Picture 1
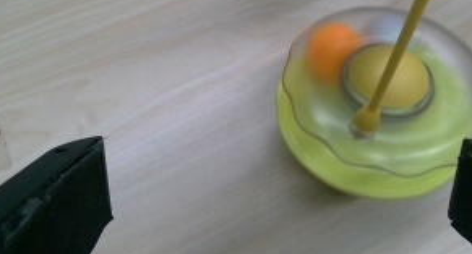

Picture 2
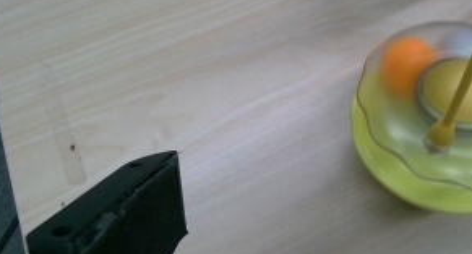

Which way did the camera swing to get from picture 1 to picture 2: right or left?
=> Left
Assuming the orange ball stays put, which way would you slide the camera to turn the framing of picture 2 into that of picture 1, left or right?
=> Right
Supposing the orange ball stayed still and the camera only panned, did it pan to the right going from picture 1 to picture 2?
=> No
